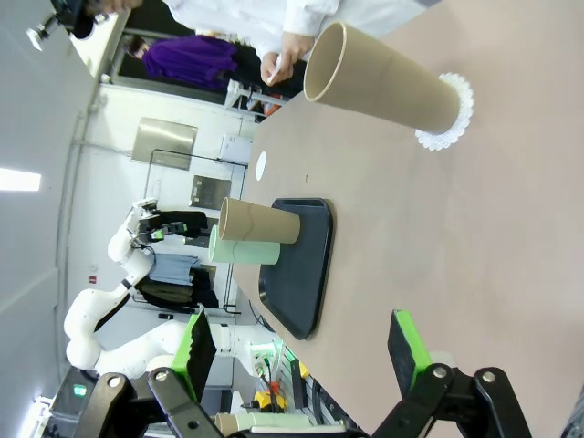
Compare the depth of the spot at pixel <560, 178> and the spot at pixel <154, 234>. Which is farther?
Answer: The spot at pixel <154, 234>
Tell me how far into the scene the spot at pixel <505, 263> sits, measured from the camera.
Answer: 0.253 m
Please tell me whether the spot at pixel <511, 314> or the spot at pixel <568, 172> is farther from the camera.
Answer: The spot at pixel <511, 314>
